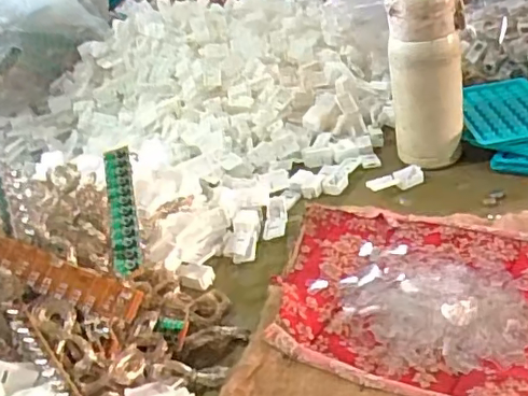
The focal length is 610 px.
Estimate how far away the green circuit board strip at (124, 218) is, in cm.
47.0
